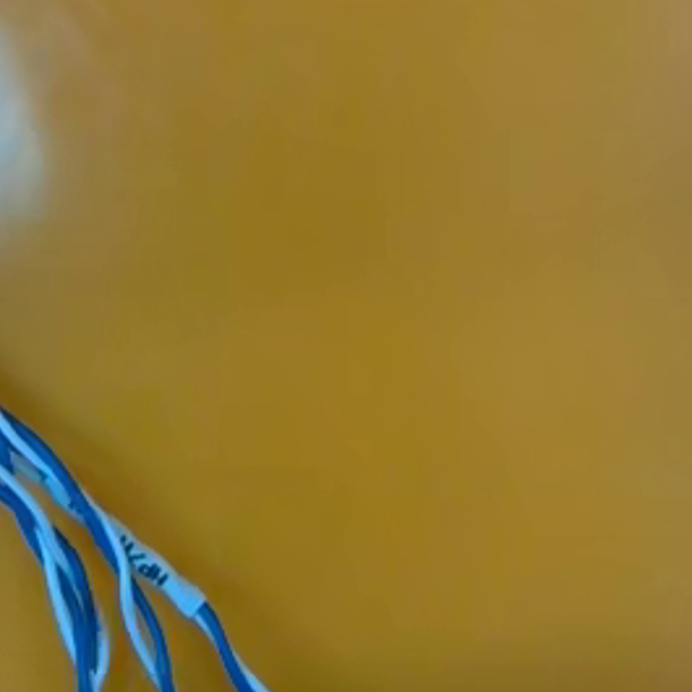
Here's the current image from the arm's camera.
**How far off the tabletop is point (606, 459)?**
0.0 inches

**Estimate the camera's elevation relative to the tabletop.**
4.1 inches

